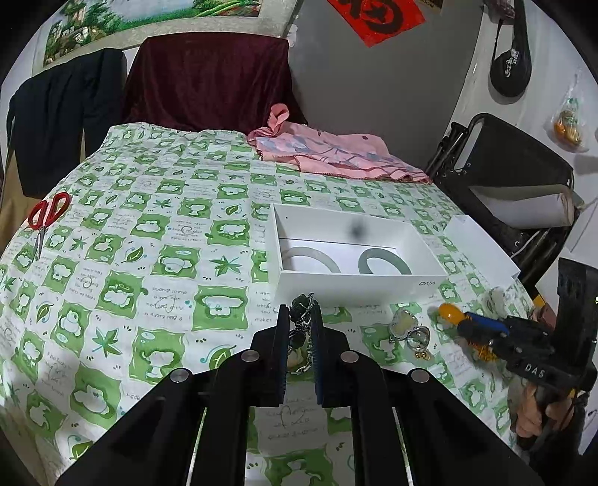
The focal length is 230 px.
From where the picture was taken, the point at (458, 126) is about 663 mm away.
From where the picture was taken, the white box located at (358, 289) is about 193 mm away.
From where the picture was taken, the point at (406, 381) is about 63 mm away.
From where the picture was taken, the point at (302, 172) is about 413 mm away.
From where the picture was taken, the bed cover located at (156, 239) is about 208 mm away.
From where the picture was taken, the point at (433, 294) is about 254 mm away.
